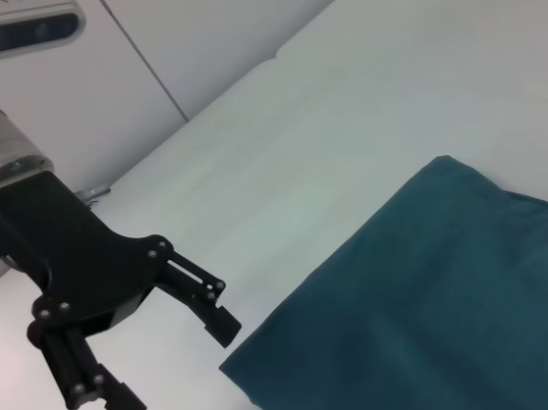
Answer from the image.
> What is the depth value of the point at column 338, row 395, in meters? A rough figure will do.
It's about 0.40 m away.
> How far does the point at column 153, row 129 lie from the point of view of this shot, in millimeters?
I'd estimate 881 mm.
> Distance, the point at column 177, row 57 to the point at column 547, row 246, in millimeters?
Best guess: 620 mm.
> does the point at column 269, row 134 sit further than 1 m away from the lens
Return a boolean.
false
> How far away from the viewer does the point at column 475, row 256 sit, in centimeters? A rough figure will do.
Estimated at 42 cm.
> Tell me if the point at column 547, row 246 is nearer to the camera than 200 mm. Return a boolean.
false
